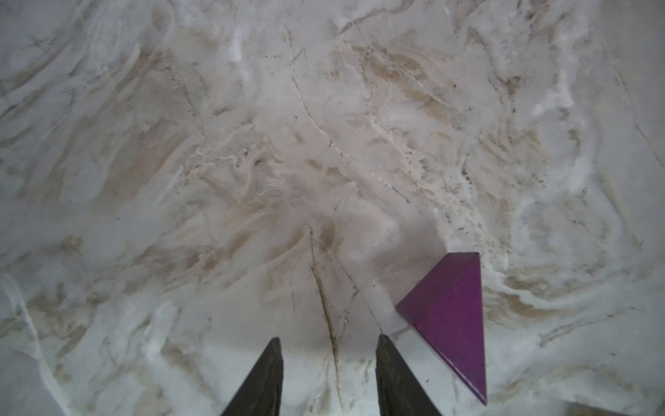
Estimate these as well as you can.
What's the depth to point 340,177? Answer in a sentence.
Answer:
Point 340,177 appears at a camera distance of 13.7 cm.
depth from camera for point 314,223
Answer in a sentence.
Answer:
Relative to the camera, point 314,223 sits at a depth of 13.4 cm.
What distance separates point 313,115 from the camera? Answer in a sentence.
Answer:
The distance between the lens and point 313,115 is 14.3 cm.
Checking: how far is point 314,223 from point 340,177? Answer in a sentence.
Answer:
The straight-line distance between point 314,223 and point 340,177 is 2.9 cm.
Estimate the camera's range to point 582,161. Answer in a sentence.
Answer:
The distance between the camera and point 582,161 comes out to 13.4 cm.
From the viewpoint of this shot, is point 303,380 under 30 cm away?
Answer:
Yes.
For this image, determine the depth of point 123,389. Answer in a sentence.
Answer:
From the lens, point 123,389 is about 12.5 cm away.
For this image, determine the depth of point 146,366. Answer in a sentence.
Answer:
The camera sees point 146,366 at a depth of 12.6 cm.
